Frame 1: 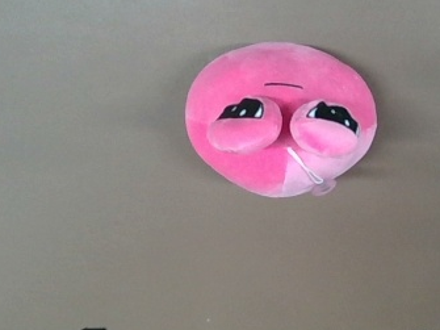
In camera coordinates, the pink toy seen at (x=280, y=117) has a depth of 41.4 cm.
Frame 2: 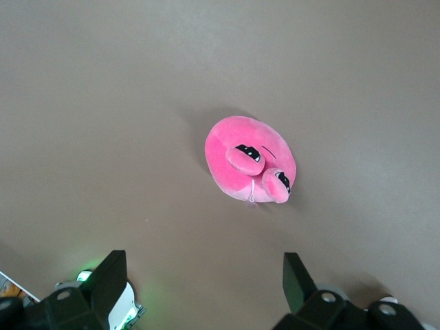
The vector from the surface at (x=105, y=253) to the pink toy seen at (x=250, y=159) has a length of 50.1 cm.
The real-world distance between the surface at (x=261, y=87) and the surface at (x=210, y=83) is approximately 10.6 cm.
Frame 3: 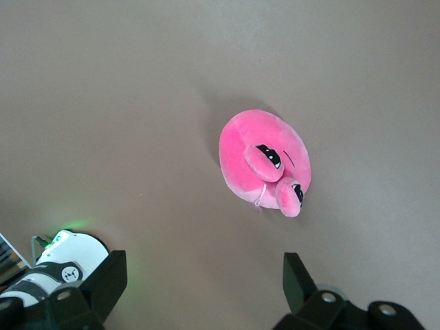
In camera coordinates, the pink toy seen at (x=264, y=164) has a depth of 36.4 cm.
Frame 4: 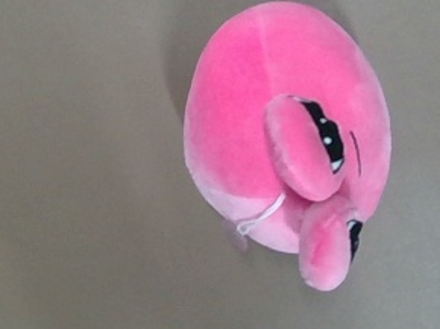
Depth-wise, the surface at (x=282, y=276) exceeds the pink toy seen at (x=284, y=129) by 22.9 cm.
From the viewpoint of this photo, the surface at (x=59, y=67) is 51.1 cm away.
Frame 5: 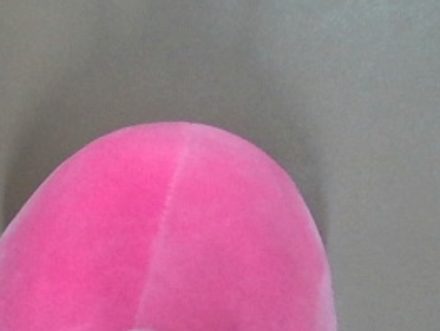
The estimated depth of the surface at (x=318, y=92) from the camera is 30.8 cm.
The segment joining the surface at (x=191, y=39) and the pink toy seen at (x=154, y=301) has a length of 15.1 cm.
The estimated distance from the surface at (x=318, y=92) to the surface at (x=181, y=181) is 10.2 cm.
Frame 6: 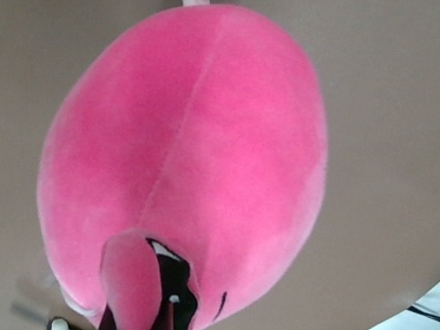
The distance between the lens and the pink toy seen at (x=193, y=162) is 18.3 cm.
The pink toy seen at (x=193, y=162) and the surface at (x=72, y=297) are 7.4 cm apart.
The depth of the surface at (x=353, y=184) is 70.3 cm.
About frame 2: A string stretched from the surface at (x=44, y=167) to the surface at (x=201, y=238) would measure 42.5 cm.
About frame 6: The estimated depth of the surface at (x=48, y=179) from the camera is 20.4 cm.
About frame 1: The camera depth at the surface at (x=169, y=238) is 65.0 cm.
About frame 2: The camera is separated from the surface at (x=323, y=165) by 57.7 cm.
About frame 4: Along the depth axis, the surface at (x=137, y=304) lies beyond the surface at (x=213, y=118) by 17.8 cm.
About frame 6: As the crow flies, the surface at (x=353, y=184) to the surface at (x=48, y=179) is 57.0 cm.
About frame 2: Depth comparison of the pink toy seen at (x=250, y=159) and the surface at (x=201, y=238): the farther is the surface at (x=201, y=238).
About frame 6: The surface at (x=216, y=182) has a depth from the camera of 18.5 cm.
